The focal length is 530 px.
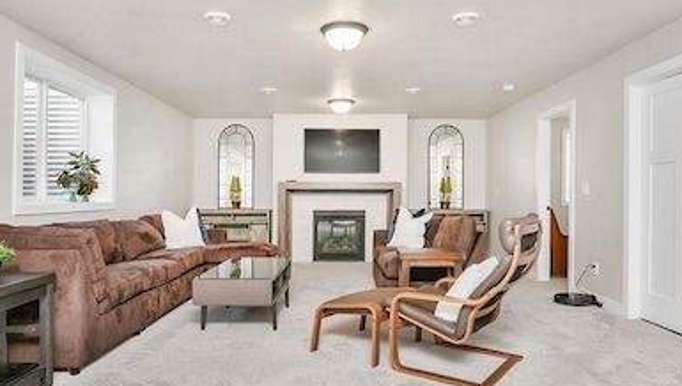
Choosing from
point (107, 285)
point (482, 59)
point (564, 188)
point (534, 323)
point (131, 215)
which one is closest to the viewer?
point (107, 285)

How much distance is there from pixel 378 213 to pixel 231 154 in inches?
106

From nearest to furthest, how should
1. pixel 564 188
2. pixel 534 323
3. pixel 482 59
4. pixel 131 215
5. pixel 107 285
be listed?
pixel 107 285 → pixel 534 323 → pixel 482 59 → pixel 131 215 → pixel 564 188

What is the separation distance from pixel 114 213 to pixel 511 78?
4634 mm

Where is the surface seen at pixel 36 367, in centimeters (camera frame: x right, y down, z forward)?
(-163, 94, 278)

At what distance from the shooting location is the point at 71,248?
10.2 ft

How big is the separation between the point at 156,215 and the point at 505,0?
485cm

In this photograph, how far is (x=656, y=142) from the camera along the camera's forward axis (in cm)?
428

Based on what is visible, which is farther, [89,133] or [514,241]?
[89,133]

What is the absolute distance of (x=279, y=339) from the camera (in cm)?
378

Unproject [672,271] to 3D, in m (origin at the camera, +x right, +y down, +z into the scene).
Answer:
(2.60, 0.62, 4.04)

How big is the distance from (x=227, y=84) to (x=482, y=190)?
15.4 ft

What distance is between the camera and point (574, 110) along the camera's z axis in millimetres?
5619

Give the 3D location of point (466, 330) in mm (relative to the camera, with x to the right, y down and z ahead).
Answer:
(696, 761, 2843)

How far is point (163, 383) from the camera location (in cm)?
285

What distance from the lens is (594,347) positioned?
3.54 metres

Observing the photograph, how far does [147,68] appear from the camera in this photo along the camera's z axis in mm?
5596

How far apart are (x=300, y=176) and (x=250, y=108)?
130cm

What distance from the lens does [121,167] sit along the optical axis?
6.07m

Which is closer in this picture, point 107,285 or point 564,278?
point 107,285

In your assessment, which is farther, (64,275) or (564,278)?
(564,278)

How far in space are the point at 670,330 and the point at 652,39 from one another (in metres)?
2.30

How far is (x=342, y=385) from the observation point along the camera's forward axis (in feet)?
9.18
